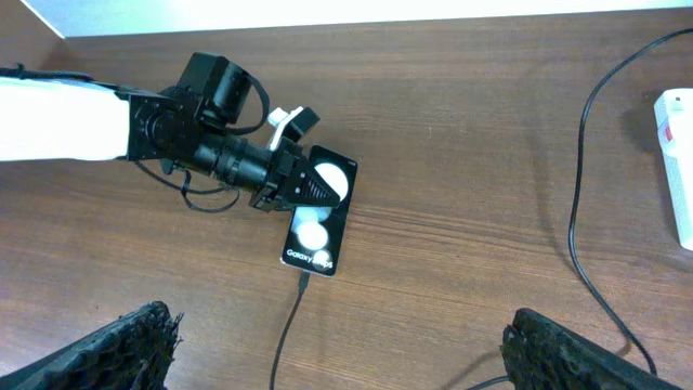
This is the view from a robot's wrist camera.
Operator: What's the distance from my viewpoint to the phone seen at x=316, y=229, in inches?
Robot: 18.0 in, roughly.
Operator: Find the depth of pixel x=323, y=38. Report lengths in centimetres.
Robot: Around 66.7 cm.
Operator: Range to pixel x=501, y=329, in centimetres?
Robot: The depth is 37.0 cm.
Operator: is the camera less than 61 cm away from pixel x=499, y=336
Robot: Yes.
